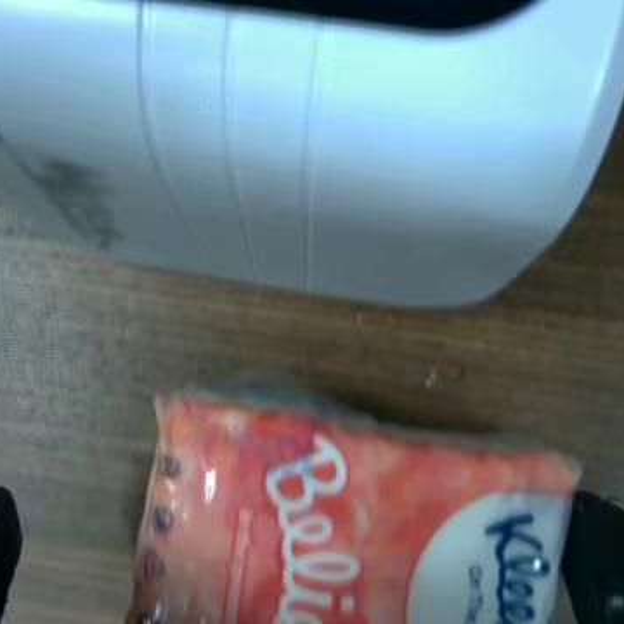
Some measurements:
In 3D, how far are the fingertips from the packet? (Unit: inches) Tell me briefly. 0.4 inches in a straight line.
